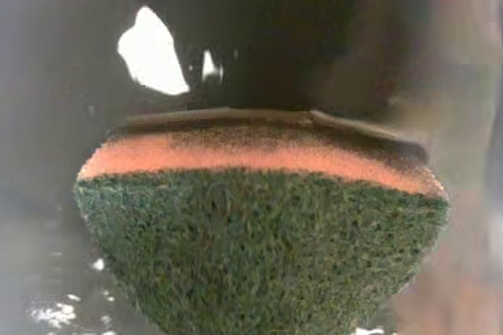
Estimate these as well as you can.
1. open gripper how much for the green scouring sponge located at (257,254)? Round it.
5 cm or so.
